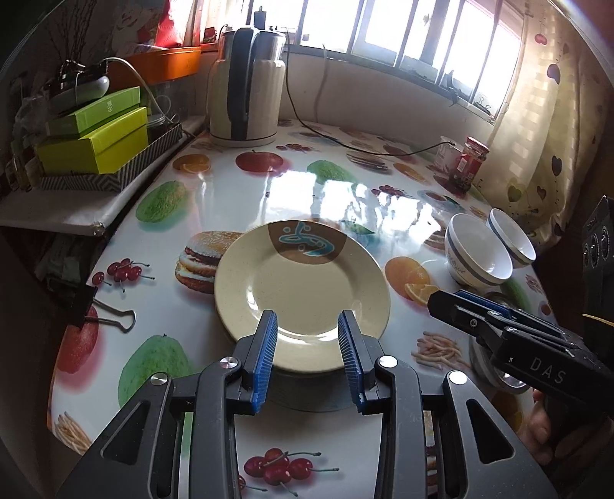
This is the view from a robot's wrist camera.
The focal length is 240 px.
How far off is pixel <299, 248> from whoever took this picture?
~22.6 cm.

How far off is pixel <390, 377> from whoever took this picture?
~6.8 cm.

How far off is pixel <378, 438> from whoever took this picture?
~14.1 cm.

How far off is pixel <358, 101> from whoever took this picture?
~54.5 cm.

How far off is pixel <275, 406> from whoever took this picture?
~15.2 cm.

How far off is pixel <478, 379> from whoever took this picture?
~17.9 cm.

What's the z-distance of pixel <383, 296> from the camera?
~19.8 cm.

